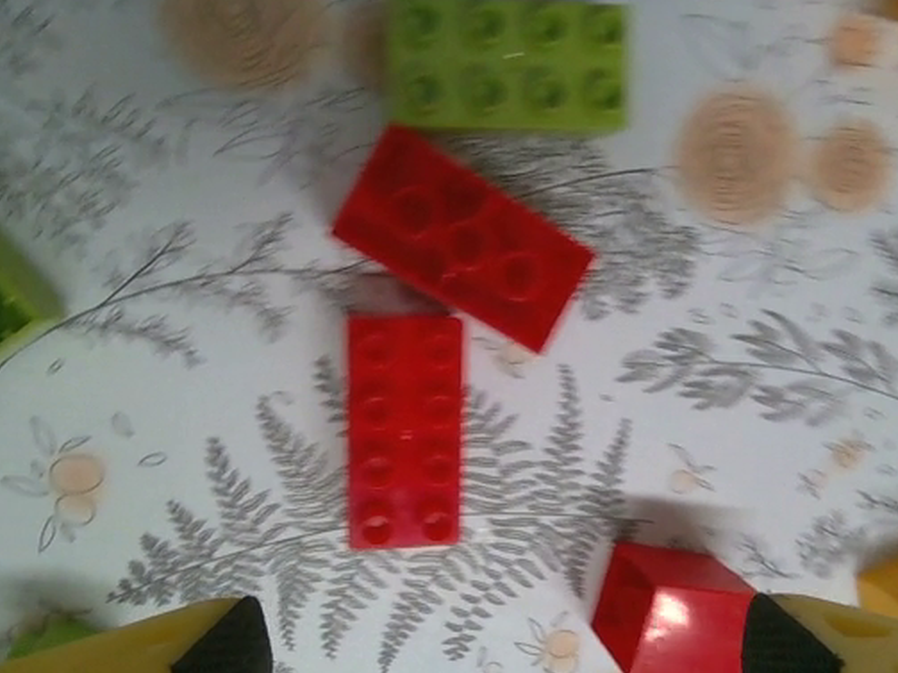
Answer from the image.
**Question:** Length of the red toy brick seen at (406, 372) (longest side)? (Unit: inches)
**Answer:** 2.5

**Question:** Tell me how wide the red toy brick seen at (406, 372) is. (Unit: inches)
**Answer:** 1.2

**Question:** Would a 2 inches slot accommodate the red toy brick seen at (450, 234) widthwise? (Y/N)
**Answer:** Y

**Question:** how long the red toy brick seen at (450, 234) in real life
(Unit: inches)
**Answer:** 2.4

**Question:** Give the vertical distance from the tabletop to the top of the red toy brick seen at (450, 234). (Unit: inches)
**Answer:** 0.9

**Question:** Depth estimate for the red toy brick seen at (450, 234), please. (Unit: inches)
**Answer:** 7.0

